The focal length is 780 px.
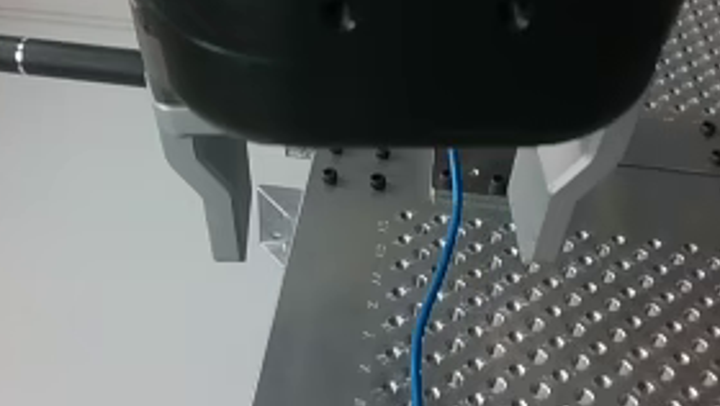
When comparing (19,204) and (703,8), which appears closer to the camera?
(703,8)

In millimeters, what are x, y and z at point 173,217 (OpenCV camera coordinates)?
(-351, 27, 1456)

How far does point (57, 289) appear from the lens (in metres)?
1.309

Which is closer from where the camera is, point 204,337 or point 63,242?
point 204,337

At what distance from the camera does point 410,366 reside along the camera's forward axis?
1.239 ft

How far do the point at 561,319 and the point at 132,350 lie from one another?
959mm

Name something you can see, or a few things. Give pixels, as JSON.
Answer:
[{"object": "cable", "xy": [430, 294]}]

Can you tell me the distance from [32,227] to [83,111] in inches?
13.35

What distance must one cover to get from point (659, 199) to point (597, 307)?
4.14 inches

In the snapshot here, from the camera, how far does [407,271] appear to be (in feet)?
1.393

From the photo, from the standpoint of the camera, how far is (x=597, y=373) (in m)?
0.382

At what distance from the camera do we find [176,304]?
51.33 inches

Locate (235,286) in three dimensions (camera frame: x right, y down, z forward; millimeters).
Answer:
(-216, 145, 1343)

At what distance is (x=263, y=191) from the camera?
1.623 feet

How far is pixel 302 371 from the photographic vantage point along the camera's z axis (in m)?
0.374

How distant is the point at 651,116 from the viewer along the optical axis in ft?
1.788

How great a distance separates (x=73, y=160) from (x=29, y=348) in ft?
1.508

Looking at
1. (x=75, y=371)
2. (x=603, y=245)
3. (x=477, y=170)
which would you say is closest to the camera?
(x=603, y=245)
